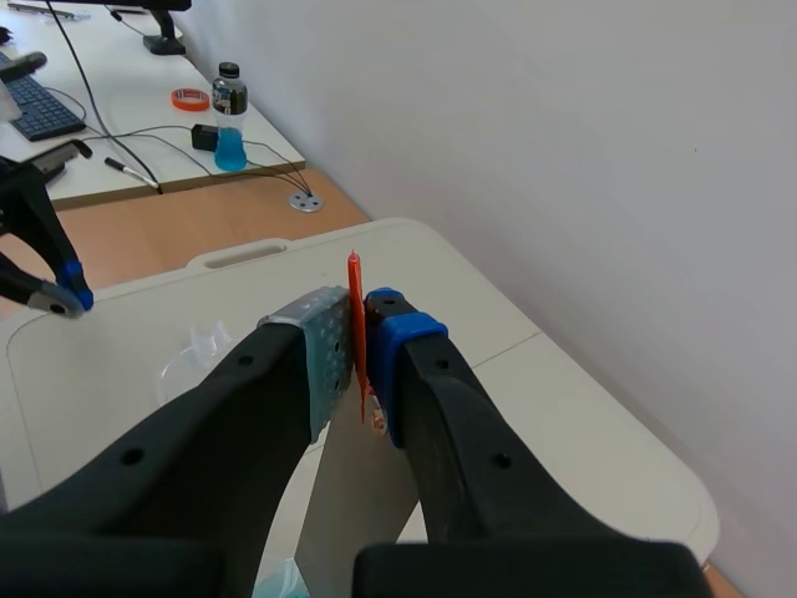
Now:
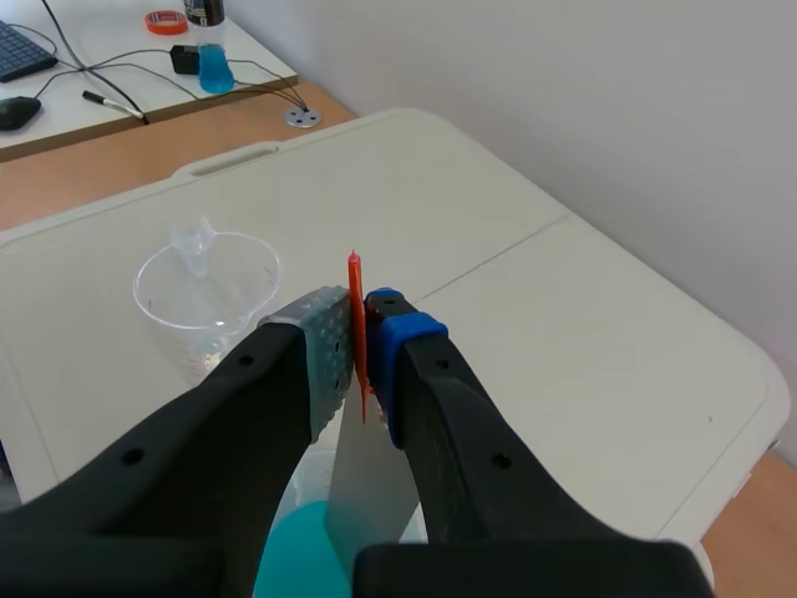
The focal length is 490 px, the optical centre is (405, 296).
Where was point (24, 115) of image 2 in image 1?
[47, 174]
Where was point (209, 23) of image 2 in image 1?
[232, 112]
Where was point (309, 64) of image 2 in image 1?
[316, 151]
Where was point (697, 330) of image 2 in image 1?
[645, 452]
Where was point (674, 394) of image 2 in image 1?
[620, 512]
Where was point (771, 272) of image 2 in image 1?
[714, 399]
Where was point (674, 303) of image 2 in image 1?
[626, 424]
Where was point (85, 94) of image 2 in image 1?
[107, 160]
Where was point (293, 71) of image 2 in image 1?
[301, 157]
